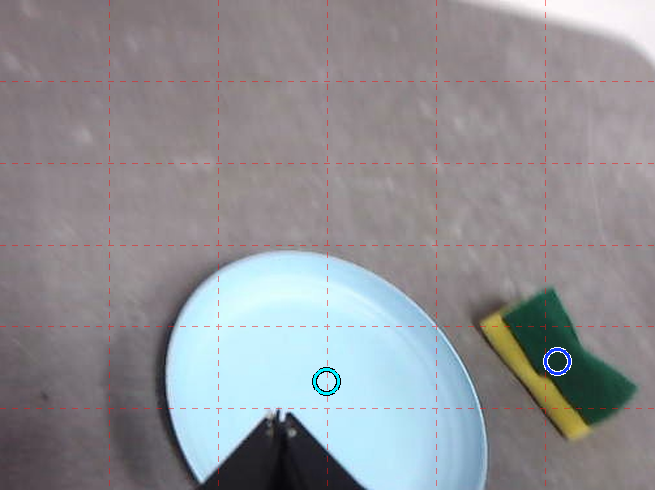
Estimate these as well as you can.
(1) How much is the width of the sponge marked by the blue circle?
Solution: about 50 mm
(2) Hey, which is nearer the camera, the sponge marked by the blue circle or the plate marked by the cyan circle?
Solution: the plate
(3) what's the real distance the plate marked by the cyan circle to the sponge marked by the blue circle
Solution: about 184 mm
